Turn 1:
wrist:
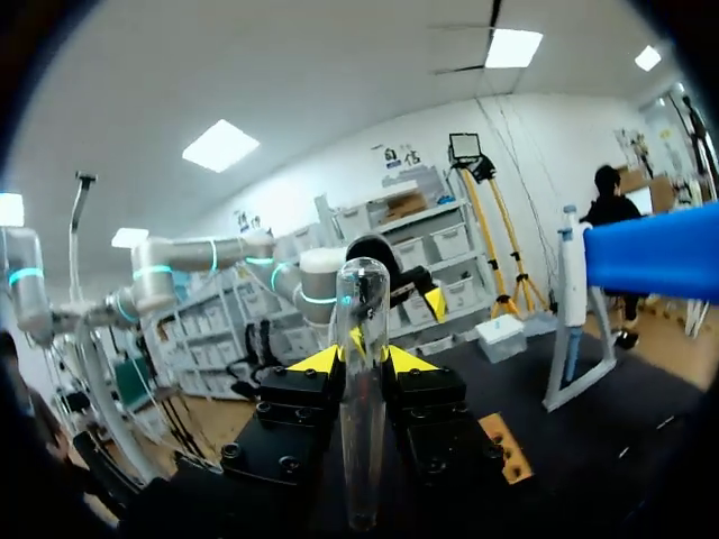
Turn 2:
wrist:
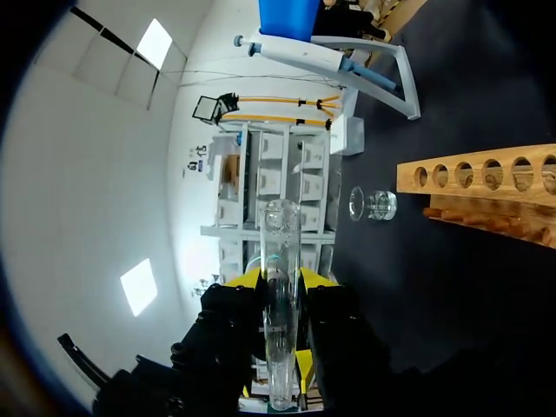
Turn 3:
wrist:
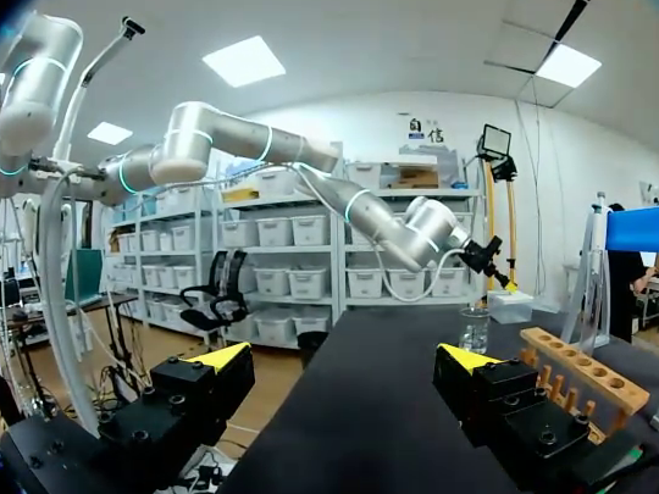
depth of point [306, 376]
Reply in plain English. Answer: Around 0.39 m.
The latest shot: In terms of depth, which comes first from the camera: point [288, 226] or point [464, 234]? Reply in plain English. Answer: Going with point [464, 234].
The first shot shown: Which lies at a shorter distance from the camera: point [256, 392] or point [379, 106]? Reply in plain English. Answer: Pretty sure it's point [256, 392].
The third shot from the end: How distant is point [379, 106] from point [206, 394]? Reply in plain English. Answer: My estimate is 4.24 m.
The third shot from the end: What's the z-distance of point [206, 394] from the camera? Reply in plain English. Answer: It's 2.40 m away.
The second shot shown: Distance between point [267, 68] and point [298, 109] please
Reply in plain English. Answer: Somewhere around 0.81 m.
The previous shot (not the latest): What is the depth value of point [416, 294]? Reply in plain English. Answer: Its depth is about 0.21 m.
